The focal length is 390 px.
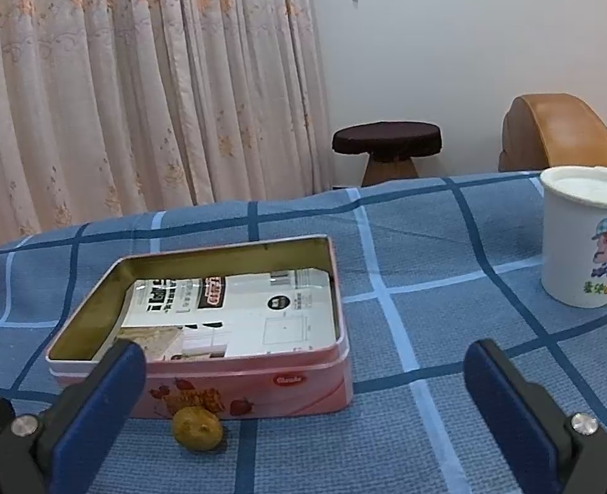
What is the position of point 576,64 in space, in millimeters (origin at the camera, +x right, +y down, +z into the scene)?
(1683, -1102, 1717)

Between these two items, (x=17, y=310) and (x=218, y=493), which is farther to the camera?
(x=17, y=310)

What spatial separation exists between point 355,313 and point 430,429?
0.128 meters

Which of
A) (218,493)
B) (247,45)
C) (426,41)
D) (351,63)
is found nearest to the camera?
(218,493)

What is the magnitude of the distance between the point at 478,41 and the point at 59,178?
2.320 metres

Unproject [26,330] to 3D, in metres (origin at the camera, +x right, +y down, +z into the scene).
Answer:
(-0.292, 0.091, 0.321)

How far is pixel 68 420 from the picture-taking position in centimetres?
6.4

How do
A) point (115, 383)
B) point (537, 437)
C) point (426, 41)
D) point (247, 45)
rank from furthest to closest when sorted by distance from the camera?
point (426, 41) → point (247, 45) → point (115, 383) → point (537, 437)

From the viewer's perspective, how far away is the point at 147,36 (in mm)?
1162

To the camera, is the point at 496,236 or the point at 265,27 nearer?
the point at 496,236

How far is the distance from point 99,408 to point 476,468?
0.175m

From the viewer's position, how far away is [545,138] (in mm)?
1016

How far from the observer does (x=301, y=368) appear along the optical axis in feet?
0.649

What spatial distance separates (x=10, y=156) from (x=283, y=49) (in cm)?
165.8

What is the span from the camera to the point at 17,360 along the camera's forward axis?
0.274 metres

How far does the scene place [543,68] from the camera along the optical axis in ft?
6.011

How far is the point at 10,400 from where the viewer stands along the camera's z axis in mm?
226

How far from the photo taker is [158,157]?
1347 millimetres

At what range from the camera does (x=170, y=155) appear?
136.3 centimetres

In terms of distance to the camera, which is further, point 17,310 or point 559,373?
point 17,310

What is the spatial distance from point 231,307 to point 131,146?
1.203 meters

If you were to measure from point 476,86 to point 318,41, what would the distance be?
1092 mm

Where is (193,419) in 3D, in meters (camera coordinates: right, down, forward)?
(-0.060, 0.095, 0.190)
